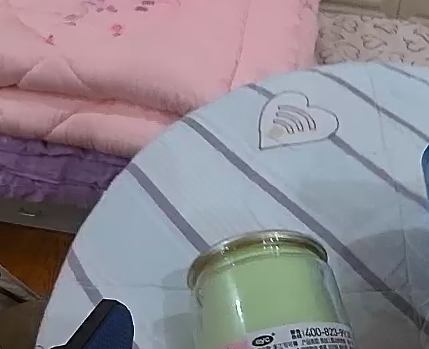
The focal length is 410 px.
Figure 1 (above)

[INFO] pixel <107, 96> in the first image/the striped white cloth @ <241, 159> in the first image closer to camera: the striped white cloth @ <241, 159> in the first image
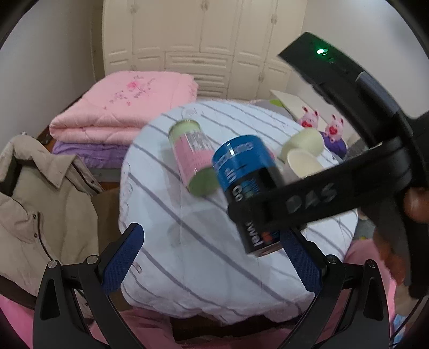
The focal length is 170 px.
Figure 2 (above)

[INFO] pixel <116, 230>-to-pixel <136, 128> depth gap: 30.0 centimeters
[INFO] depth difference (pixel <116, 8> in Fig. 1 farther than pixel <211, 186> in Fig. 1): 57.7 centimeters
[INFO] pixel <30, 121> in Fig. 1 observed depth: 77.2 centimeters
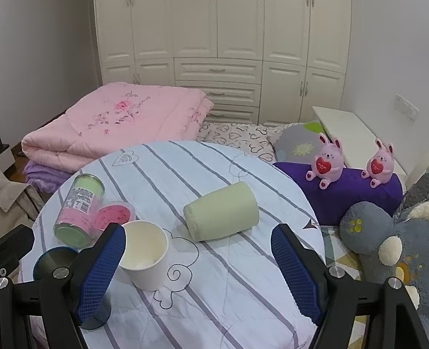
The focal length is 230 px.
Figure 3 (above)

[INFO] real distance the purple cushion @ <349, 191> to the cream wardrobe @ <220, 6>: 171.4 centimeters
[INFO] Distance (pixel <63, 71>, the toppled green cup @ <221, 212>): 329.2 centimeters
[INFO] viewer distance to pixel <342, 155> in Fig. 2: 75.8 centimeters
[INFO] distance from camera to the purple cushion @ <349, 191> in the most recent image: 68.4 centimeters
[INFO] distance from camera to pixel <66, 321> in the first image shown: 21.2 centimeters
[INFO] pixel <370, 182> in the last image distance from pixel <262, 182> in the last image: 50.6 centimeters
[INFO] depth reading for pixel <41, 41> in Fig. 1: 75.5 centimeters
